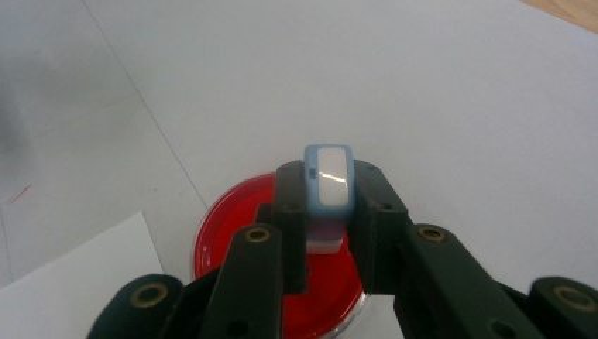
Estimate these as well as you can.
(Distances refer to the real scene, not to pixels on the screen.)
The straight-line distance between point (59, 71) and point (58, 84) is 1.5 cm.
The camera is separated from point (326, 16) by 25.1 cm.
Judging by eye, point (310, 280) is 12.6 cm from the camera.
